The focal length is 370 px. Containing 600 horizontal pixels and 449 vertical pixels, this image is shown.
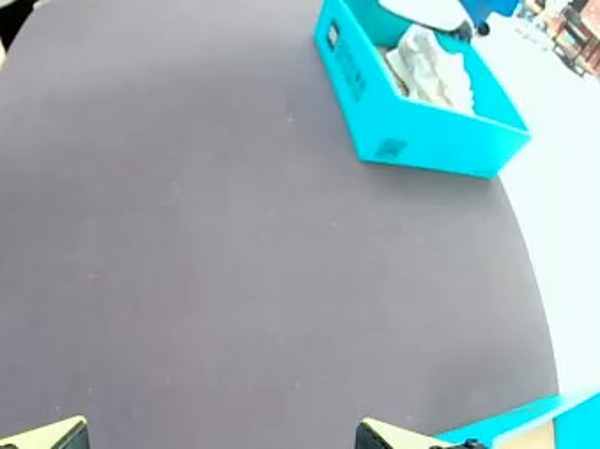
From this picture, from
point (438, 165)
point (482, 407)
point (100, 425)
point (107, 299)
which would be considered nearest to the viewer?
point (100, 425)

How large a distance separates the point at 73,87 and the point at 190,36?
0.831 ft

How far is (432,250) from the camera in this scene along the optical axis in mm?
538

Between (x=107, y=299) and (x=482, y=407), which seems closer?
(x=107, y=299)

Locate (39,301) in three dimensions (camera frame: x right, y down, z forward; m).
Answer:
(-0.301, 0.081, 0.352)

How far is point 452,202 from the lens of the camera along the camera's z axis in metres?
0.60

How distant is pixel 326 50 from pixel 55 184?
54.2 centimetres

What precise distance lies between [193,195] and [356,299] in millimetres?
249

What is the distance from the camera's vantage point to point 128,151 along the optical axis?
48.5cm

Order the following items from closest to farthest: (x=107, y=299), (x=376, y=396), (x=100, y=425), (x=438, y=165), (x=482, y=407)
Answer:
(x=100, y=425) → (x=107, y=299) → (x=376, y=396) → (x=482, y=407) → (x=438, y=165)

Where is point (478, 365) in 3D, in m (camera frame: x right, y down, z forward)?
(0.268, 0.186, 0.469)

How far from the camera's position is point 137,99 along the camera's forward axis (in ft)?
1.77

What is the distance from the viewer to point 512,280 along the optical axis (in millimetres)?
565

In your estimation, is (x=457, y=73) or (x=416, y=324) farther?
(x=457, y=73)

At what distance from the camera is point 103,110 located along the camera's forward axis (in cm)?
51.4

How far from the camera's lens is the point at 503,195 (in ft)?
2.18

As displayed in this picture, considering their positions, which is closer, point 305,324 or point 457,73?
point 305,324

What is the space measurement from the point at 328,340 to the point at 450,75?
53.2cm

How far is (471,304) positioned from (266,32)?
0.64 m

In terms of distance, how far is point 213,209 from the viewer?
471 millimetres

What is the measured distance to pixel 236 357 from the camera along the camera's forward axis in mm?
386

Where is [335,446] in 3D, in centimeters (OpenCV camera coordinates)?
(5.0, 24.5, 36.6)

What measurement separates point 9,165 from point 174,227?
11.25 inches
